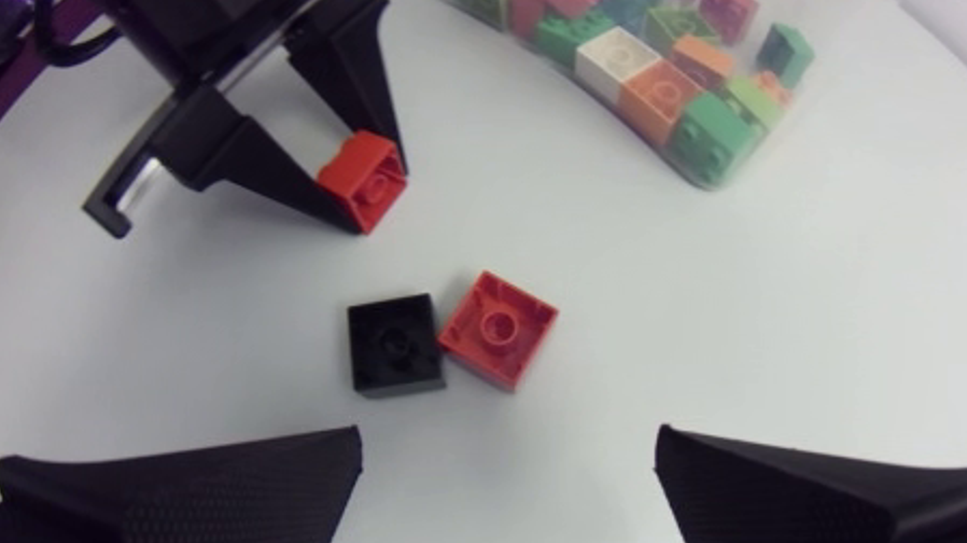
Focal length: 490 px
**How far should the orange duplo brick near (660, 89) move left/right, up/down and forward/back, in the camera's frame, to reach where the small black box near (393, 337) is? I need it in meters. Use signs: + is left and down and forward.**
[+0.108, +0.107, -0.020]

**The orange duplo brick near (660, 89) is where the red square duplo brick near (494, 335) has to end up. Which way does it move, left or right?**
right

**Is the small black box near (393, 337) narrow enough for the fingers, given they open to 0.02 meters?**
Nope

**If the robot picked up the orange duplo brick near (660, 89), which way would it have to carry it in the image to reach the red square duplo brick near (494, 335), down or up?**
down

